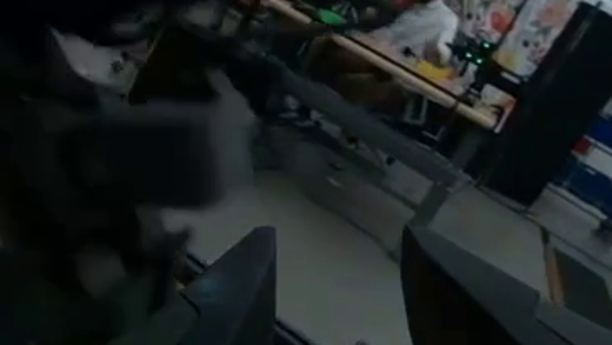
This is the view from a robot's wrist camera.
Nearer to camera: the surface at (467, 244), or the surface at (587, 277)?
the surface at (467, 244)
The surface at (606, 17) or the surface at (564, 292), farther from camera?
the surface at (606, 17)
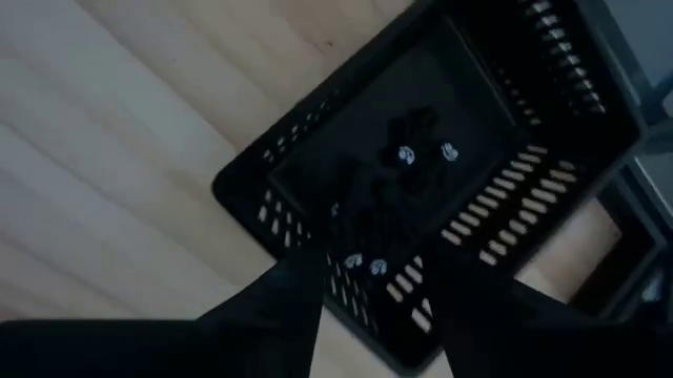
Nearer to camera: the surface at (159, 312), or the surface at (235, 162)?
the surface at (235, 162)
The surface at (276, 131) or the surface at (136, 351), farther from camera?
the surface at (276, 131)
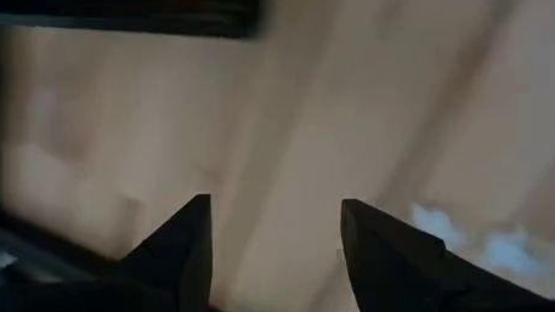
Nearer to camera: the surface at (278, 68), or the surface at (91, 21)?
the surface at (91, 21)
The surface at (423, 94) or the surface at (249, 274), farther from camera?
the surface at (249, 274)
